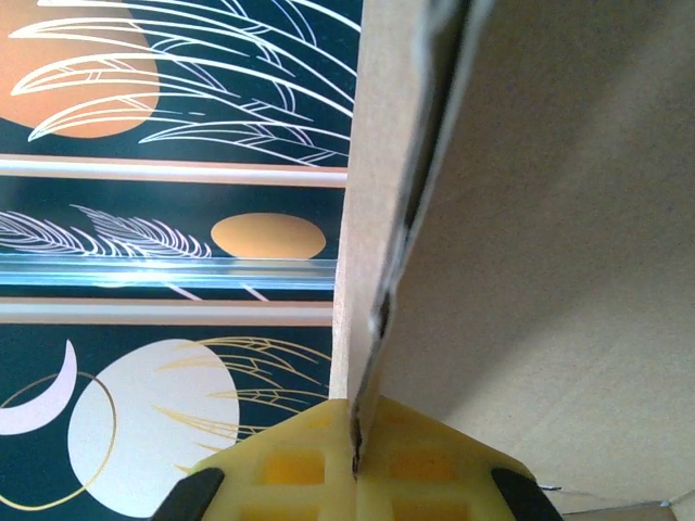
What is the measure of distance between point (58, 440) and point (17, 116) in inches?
18.37

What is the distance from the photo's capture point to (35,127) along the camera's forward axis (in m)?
0.451

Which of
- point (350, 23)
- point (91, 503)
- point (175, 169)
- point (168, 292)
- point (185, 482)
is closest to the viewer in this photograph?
point (185, 482)

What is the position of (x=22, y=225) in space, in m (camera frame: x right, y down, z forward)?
(-0.481, -0.059, 0.628)

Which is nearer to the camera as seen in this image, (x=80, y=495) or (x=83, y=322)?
(x=80, y=495)

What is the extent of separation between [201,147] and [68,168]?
0.175 m

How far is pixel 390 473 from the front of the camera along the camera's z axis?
6.3 cm

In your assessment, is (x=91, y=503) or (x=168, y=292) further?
(x=168, y=292)

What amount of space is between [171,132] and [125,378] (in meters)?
0.421

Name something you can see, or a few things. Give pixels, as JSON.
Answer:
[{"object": "box", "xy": [543, 217]}]

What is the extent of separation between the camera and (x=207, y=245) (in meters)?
0.699

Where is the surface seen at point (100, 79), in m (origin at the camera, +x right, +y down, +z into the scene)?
(-0.231, -0.173, 0.397)

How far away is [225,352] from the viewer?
0.710 metres

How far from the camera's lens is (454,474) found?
63mm

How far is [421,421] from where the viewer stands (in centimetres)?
7.8

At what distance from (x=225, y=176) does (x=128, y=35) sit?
0.654 feet

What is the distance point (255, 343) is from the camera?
0.719 meters

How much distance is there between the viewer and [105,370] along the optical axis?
68.2 cm
